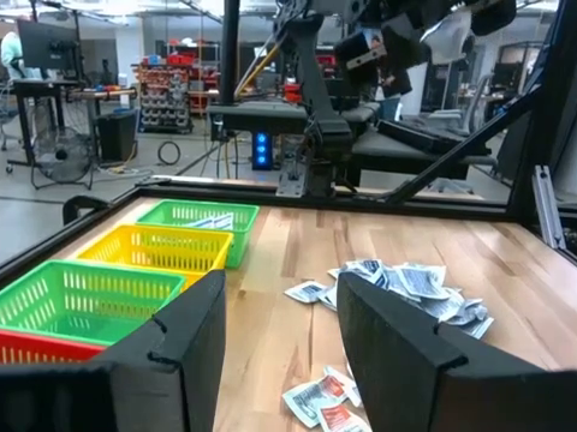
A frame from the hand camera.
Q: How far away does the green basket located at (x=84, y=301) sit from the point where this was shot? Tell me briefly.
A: 402 millimeters.
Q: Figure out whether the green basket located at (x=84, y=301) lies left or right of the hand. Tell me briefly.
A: It's left for the green basket located at (x=84, y=301).
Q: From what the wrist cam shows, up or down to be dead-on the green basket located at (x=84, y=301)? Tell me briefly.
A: Go down to aim at the green basket located at (x=84, y=301).
